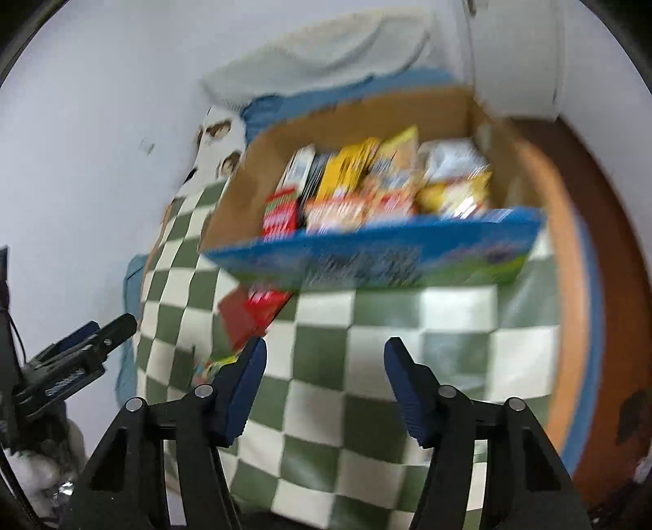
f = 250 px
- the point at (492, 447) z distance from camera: 60 mm.
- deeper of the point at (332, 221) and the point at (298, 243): The point at (332, 221).
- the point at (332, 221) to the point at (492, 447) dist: 273 mm.
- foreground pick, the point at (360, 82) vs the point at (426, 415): The point at (426, 415).
